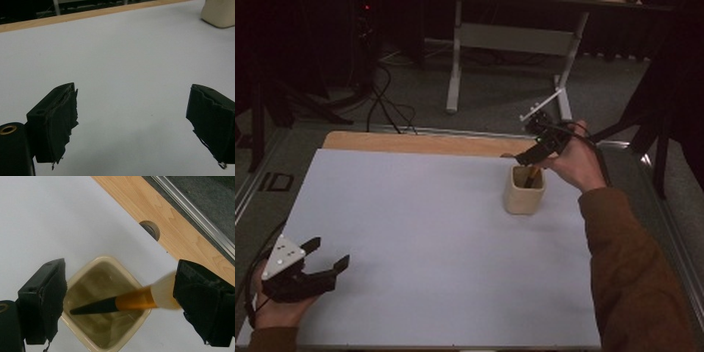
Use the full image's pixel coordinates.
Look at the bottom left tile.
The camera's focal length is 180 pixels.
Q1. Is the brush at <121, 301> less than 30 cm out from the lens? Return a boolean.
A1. true

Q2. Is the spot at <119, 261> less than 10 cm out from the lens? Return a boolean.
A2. false

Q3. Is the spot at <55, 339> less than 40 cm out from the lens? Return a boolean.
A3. true

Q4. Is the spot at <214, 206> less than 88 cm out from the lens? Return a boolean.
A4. false

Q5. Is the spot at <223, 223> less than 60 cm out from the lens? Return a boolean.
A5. false

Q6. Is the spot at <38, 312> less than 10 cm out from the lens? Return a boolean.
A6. true

